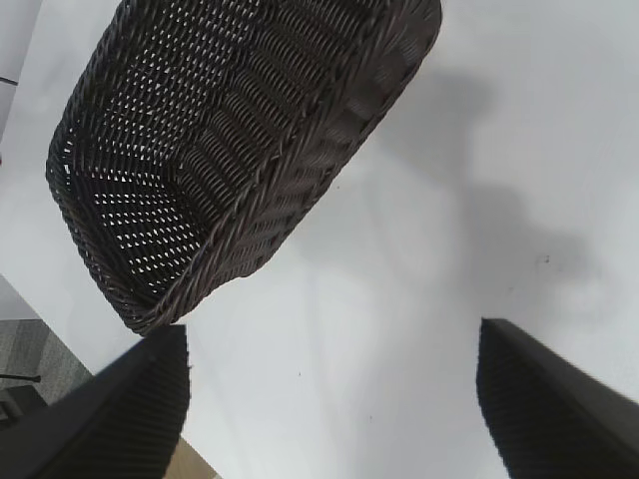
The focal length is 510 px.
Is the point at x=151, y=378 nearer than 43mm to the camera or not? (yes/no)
no
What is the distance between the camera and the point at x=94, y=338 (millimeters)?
454
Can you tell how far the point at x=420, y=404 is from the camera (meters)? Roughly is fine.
0.30
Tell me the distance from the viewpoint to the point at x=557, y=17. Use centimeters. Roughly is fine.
30
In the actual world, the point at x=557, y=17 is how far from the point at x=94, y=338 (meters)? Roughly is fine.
0.43
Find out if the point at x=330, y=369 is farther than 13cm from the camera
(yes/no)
yes
